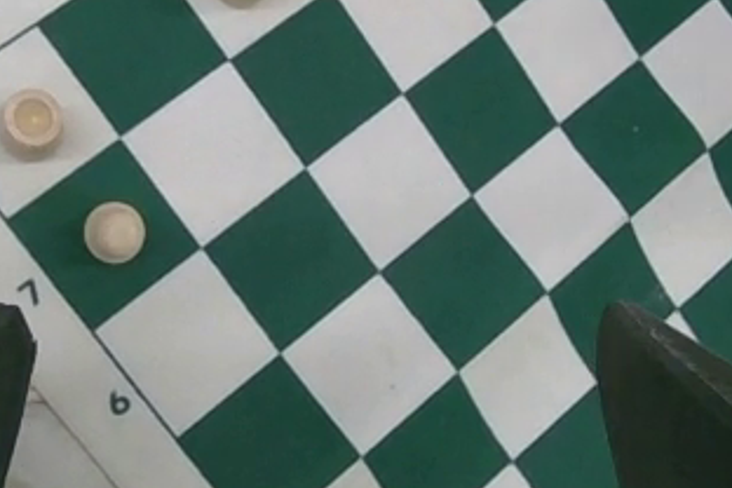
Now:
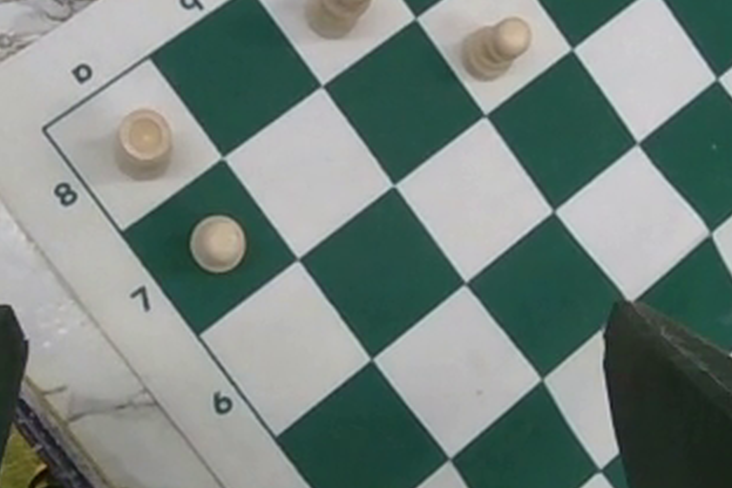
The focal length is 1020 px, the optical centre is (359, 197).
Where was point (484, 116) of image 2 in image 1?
[401, 94]
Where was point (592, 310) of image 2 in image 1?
[511, 300]
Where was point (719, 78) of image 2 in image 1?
[641, 57]
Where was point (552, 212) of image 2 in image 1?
[470, 196]
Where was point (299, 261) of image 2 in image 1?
[202, 250]
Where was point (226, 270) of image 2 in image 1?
[123, 261]
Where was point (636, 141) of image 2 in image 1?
[557, 123]
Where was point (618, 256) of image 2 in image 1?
[537, 242]
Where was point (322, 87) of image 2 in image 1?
[229, 62]
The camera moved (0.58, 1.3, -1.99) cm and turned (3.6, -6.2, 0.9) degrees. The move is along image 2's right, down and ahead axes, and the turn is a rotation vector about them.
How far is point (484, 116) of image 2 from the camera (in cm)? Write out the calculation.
Same point in image 1: (401, 94)
Lens distortion: small
Without the rotation = (401, 94) rotated by (-3.6, 6.2, -0.9) degrees = (511, 156)
Shift in y = 156 - 116 = 40 px
Pixels from centre = 156 - 197 = -41 px
Depth = (focal length * move down - pixels from centre * move ahead) / shift = (1020 * 1.3 - (-41) * (-1.99)) / 40 = (1326 - 81.59) / 40 = 1244.41 / 40 = 31.1 cm
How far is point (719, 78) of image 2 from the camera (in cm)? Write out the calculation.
Same point in image 1: (641, 57)
Lens distortion: small
Without the rotation = (641, 57) rotated by (-3.6, 6.2, -0.9) degrees = (760, 113)
Shift in x = 760 - 719 = 41 px
Pixels from centre = 760 - 359 = 401 px
Depth = (focal length * move right - pixels from centre * move ahead) / shift = (1020 * 0.58 - 401 * (-1.99)) / 41 = (591.6 - (-797.99)) / 41 = 1389.59 / 41 = 33.9 cm
